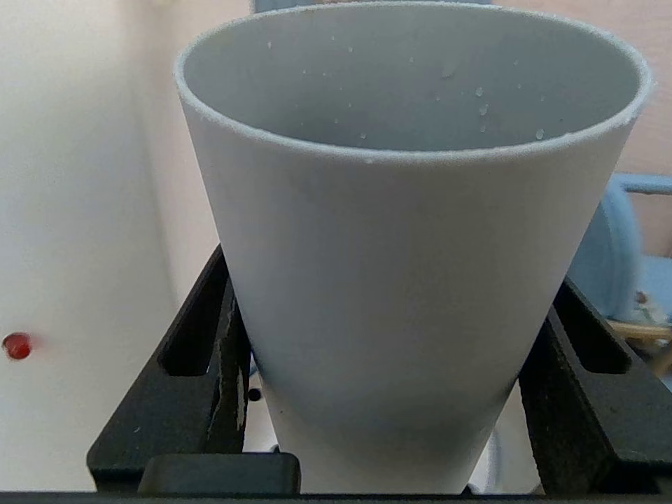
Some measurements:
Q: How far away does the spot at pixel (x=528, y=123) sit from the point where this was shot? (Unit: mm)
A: approximately 98 millimeters
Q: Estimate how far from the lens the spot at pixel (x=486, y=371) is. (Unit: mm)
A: approximately 81 millimeters
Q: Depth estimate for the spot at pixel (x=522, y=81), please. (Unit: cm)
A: approximately 9.6 centimeters
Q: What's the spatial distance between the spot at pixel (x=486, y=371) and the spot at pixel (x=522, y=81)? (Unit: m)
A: approximately 0.061 meters
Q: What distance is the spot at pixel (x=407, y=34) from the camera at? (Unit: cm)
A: approximately 10.5 centimeters
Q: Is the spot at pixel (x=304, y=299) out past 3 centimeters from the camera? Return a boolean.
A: true
